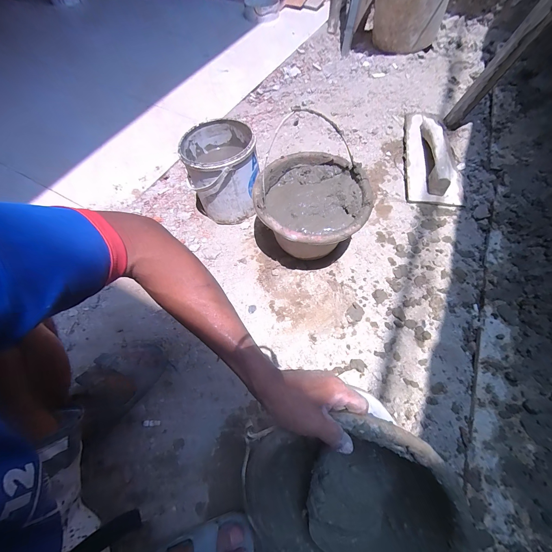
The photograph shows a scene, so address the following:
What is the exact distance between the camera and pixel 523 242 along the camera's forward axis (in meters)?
0.639

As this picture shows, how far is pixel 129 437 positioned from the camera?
1.667 ft

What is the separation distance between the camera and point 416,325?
579 mm

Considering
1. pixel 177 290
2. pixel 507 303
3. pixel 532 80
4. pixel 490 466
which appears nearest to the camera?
pixel 177 290

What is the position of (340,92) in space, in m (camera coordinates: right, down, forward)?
(0.237, -0.682, 1.000)

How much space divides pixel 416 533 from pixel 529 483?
232mm

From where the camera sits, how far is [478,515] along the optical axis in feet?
1.376

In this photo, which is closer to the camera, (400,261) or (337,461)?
(337,461)

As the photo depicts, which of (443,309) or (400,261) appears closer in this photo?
(443,309)

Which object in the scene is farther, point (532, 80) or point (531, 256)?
point (532, 80)

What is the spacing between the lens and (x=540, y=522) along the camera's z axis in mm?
405

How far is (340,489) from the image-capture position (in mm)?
351

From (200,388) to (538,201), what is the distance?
3.037ft

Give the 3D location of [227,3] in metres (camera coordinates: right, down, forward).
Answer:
(-0.252, -1.429, 1.412)

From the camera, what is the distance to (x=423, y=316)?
58.5 cm

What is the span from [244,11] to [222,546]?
2.082 metres

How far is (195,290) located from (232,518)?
1.262ft

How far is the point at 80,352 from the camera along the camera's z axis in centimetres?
58.8

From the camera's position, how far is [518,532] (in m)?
0.403

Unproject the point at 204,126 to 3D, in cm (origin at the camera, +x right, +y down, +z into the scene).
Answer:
(-17.6, -36.7, 66.2)

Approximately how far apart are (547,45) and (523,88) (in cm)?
17.6

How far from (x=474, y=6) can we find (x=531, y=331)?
1403 millimetres

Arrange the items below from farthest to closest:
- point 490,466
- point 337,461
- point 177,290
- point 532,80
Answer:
1. point 532,80
2. point 490,466
3. point 337,461
4. point 177,290
